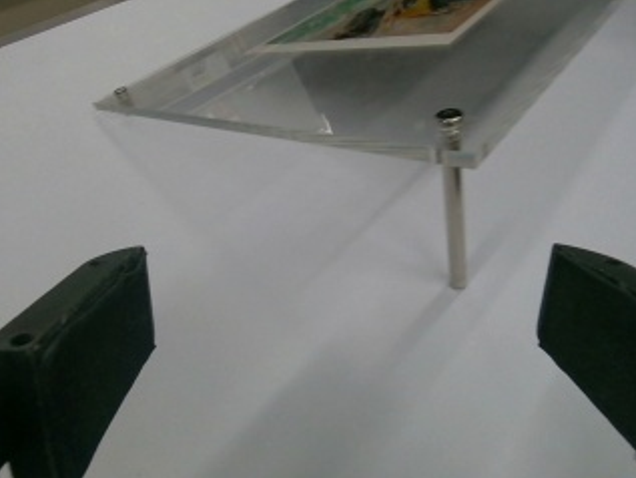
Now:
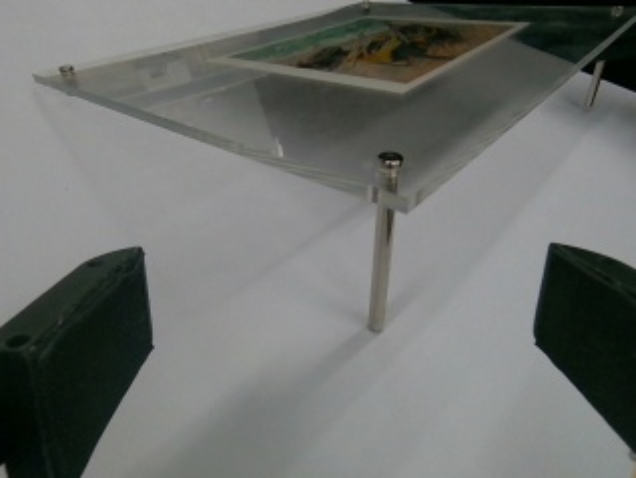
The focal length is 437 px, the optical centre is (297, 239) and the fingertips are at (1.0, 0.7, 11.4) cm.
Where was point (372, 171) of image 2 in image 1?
[430, 132]
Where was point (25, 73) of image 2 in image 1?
[86, 103]
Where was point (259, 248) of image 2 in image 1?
[330, 226]
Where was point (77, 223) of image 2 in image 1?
[156, 233]
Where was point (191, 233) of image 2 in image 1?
[260, 224]
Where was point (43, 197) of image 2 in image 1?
[123, 215]
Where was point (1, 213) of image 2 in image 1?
[91, 235]
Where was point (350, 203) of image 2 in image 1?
[413, 168]
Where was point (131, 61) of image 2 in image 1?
[173, 65]
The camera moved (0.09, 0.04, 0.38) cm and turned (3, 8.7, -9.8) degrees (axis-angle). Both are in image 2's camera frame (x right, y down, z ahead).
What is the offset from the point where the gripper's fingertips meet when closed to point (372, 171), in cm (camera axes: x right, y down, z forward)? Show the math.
Match in image 1: (430, 132)
Lens distortion: small
With the camera's turn undone = (430, 132) rotated by (-3, -8.7, 9.8) degrees = (373, 177)
Disparity in y = 177 - 171 = 6 px, too small to triangulate
Depth ≈ 10.7 cm
Right of the camera = (x - centre x) * depth / focal length = (372 - 297) * 10.7 / 437 = 1.8 cm
Down from the camera = (y - centre y) * depth / focal length = (171 - 239) * 10.7 / 437 = -1.7 cm
From the fingertips = (right, down, depth) - fingertips = (1.8, -1.7, 10.7) - (1.0, 0.7, 11.4) = (0.8, -2.4, -0.7) cm
Between the fingers? no
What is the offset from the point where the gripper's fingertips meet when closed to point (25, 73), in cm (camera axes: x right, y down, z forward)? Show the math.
Match in image 1: (86, 103)
Lens distortion: small
With the camera's turn undone = (86, 103) rotated by (-3, -8.7, 9.8) degrees = (29, 75)
Disparity in x = 29 - 25 = 4 px, too small to triangulate
Depth ≈ 27.0 cm
Right of the camera ≈ -17.0 cm
Down from the camera ≈ -10.4 cm
From the fingertips = (right, down, depth) - fingertips = (-17.0, -10.4, 27.0) - (1.0, 0.7, 11.4) = (-18.0, -11.1, 15.6) cm
Between the fingers? no
